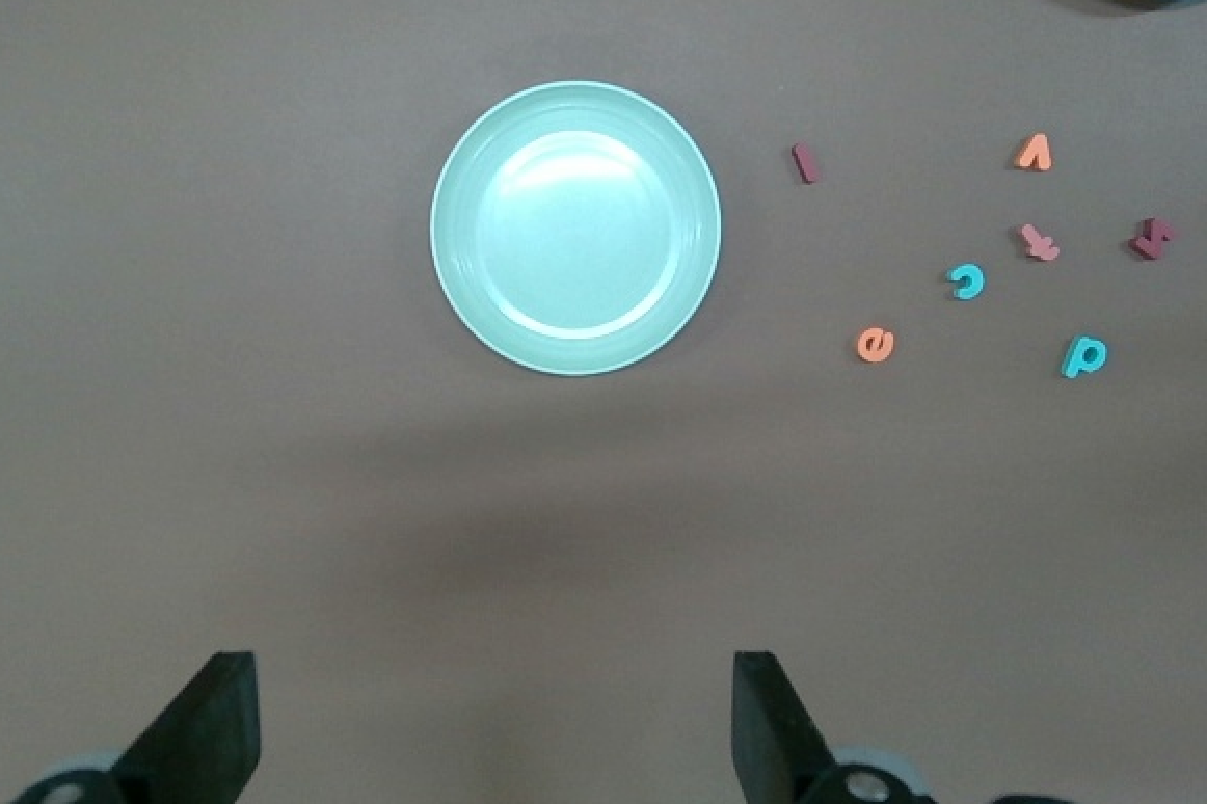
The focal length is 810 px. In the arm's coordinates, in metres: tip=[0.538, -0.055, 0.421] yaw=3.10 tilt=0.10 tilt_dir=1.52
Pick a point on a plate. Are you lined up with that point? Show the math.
Plate: pixel (576, 215)
Where the gripper would land: (534, 345)
Gap right in the image ≈ 0.031 m
Gap up in the image ≈ 0.089 m
Image right, in the arm's axes = (cos(yaw), sin(yaw)) = (cos(3.10), sin(3.10)) = (-0.999, 0.042)
Image up, in the arm's axes = (-sin(yaw), cos(yaw)) = (-0.042, -0.999)
Move = gap right * image right + gap up * image up = 0.031 * (-0.999, 0.042) + 0.089 * (-0.042, -0.999) = (-0.035, -0.088) m
New position = tip + move = (0.538, -0.055) + (-0.035, -0.088) = (0.503, -0.143) m
Distance to move = sqrt((-0.035)^2 + (-0.088)^2) = 0.095 m
Lined up (within 0.02 m)? 0.095 >= 0.02, so no
